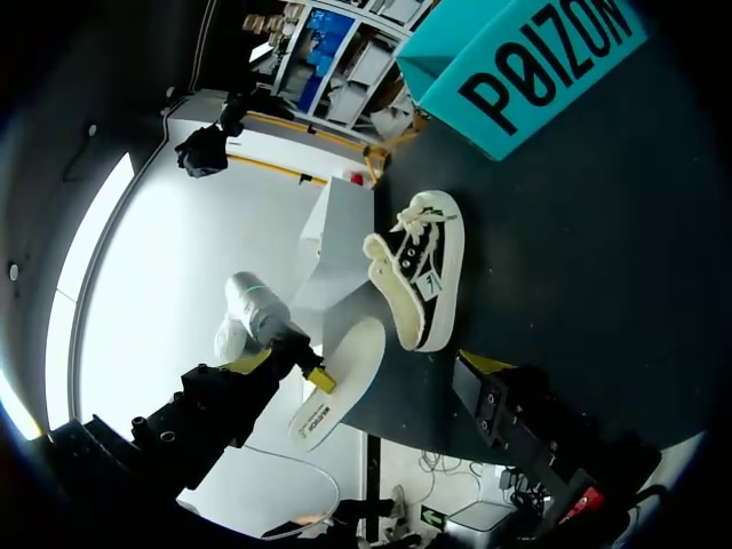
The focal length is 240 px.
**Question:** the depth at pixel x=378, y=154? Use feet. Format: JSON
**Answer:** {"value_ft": 7.0}

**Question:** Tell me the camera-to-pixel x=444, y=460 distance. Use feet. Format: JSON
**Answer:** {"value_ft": 3.2}

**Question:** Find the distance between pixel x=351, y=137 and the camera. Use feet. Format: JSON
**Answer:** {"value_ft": 7.5}

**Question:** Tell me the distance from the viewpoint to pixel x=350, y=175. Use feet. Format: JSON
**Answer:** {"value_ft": 7.9}

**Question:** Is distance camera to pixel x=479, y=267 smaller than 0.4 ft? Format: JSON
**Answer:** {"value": false}

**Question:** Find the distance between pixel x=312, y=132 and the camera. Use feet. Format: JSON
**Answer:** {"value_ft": 6.1}

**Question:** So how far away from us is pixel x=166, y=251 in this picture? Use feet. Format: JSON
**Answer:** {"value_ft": 4.5}

